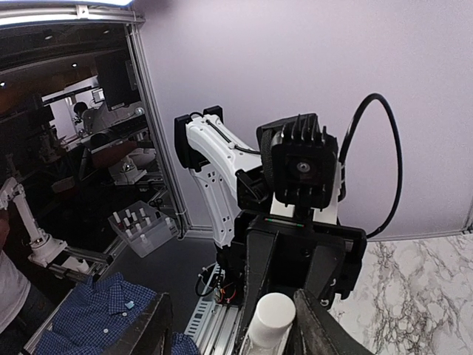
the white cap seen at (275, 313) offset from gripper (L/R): 1.7 cm right
